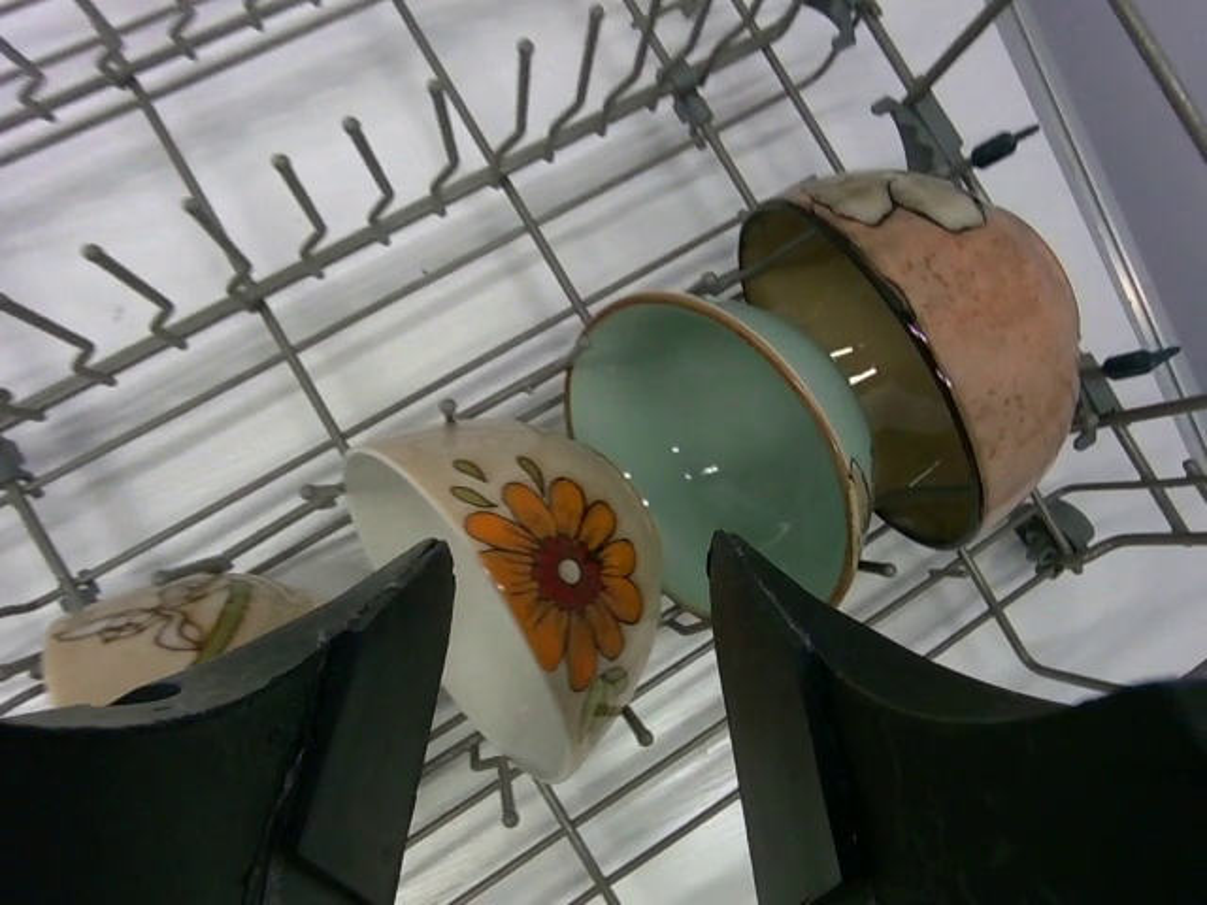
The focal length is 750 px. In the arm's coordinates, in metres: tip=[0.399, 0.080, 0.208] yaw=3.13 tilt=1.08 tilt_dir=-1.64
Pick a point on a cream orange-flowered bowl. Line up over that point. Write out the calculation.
Cream orange-flowered bowl: at (551, 536)
Spot straight below the gripper: (571, 564)
Offset right in the picture ≈ -0.005 m
Offset up in the picture ≈ 0.007 m
Picture right, in the arm's axes = (cos(yaw), sin(yaw)) = (cos(3.13), sin(3.13)) = (-1.000, 0.012)
Picture up, in the arm's axes = (-sin(yaw), cos(yaw)) = (-0.012, -1.000)
Move = offset right × picture right + offset up × picture up = -0.005 × (-1.000, 0.012) + 0.007 × (-0.012, -1.000) = (0.005, -0.007) m
Target = tip + move = (0.399, 0.080) + (0.005, -0.007) = (0.404, 0.073) m
Distance to move = √(0.005² + (-0.007)²) = 0.009 m
Lined up before the move (within 0.02 m)? 0.009 < 0.02, so yes
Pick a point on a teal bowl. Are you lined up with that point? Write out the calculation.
Teal bowl: at (730, 423)
Spot straight below the gripper: (571, 564)
Offset right in the picture ≈ 0.054 m
Offset up in the picture ≈ 0.048 m
Picture right, in the arm's axes = (cos(yaw), sin(yaw)) = (cos(3.13), sin(3.13)) = (-1.000, 0.012)
Picture up, in the arm's axes = (-sin(yaw), cos(yaw)) = (-0.012, -1.000)
Move = offset right × picture right + offset up × picture up = 0.054 × (-1.000, 0.012) + 0.048 × (-0.012, -1.000) = (-0.055, -0.047) m
Target = tip + move = (0.399, 0.080) + (-0.055, -0.047) = (0.344, 0.033) m
Distance to move = √((-0.055)² + (-0.047)²) = 0.072 m
Lined up (within 0.02 m)? 0.072 ≥ 0.02, so no
